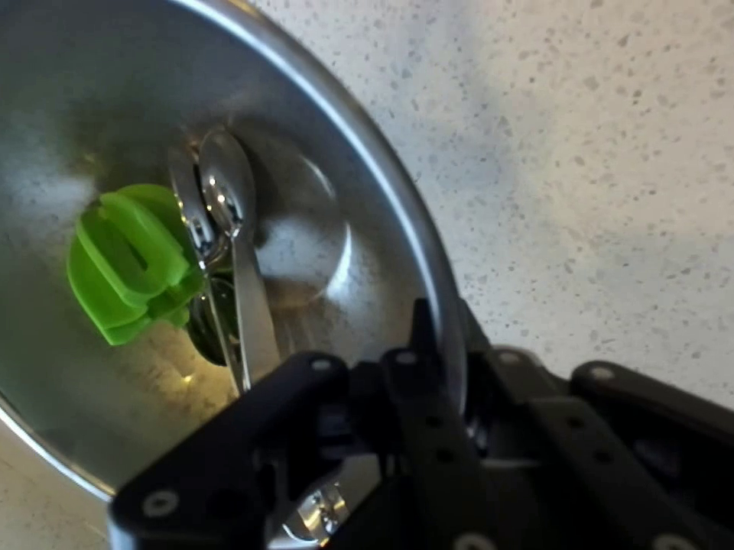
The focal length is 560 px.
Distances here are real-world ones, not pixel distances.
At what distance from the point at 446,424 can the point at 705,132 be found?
0.559 feet

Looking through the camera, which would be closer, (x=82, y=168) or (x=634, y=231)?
(x=82, y=168)

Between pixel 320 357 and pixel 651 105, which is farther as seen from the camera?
pixel 651 105

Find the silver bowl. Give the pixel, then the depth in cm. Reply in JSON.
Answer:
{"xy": [60, 131], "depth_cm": 18.3}

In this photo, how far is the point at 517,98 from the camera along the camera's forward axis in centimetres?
22.5

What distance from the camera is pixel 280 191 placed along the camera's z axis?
181 millimetres

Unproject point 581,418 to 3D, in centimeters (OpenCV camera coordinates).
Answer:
(3.8, 2.5, 10.2)

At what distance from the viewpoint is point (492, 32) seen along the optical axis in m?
0.22

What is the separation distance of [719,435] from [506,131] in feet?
0.51

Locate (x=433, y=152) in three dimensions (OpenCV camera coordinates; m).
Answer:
(0.029, -0.054, 0.248)

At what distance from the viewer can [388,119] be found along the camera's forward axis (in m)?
0.25

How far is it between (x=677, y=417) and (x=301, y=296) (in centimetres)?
11.9

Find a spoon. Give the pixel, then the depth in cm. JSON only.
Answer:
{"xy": [228, 183], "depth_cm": 17.5}

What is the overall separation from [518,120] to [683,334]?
0.371ft

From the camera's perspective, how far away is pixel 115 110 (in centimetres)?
17.8

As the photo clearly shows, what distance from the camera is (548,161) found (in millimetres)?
232

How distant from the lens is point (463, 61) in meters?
0.23

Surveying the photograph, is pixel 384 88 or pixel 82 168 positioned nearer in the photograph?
pixel 82 168

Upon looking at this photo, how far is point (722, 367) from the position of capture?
243 mm
